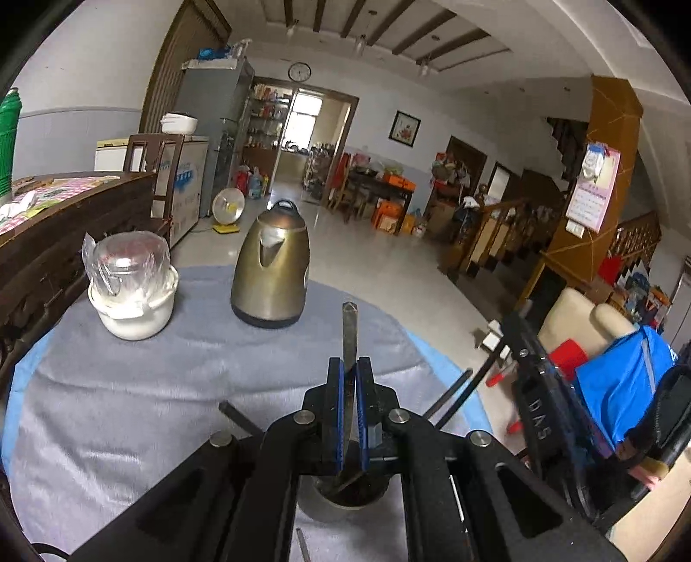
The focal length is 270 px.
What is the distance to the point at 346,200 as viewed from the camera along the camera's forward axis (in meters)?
4.186

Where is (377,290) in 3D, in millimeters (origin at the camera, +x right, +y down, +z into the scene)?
(269, -54, 2185)

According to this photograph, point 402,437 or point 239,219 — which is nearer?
point 402,437

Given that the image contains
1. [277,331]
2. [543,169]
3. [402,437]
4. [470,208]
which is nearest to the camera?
[402,437]

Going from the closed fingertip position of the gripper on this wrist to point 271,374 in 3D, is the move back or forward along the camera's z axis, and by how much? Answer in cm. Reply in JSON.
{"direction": "forward", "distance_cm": 27.1}

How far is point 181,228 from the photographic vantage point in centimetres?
186.4

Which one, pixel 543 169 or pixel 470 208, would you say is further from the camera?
pixel 543 169

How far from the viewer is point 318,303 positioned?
0.625 meters

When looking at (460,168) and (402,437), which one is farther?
(460,168)

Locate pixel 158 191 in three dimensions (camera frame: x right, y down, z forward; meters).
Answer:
(-1.040, -0.589, 1.127)

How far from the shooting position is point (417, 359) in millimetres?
537

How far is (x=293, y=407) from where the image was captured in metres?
0.361

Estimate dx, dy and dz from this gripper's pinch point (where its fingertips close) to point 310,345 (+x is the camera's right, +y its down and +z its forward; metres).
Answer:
(-0.065, 0.056, 0.360)

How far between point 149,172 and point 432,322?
1.990 meters

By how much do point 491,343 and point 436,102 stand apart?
424.0 centimetres

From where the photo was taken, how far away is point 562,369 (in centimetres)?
116.2

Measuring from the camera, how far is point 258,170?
3.749 metres

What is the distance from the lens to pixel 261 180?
3701mm

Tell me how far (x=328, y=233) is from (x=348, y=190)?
1.352 meters

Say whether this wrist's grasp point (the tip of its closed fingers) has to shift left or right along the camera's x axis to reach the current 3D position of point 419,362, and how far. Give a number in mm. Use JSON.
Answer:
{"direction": "right", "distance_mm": 156}

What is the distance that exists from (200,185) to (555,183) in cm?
565.8

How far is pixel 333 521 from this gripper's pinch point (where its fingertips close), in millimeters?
224

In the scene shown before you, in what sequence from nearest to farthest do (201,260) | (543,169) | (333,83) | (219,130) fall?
(201,260)
(219,130)
(333,83)
(543,169)

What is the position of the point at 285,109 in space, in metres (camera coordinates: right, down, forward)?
(-0.984, -3.088, 3.498)

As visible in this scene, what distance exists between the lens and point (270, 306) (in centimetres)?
46.9

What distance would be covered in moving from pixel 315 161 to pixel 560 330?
4.394 metres

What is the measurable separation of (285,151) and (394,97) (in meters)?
2.134
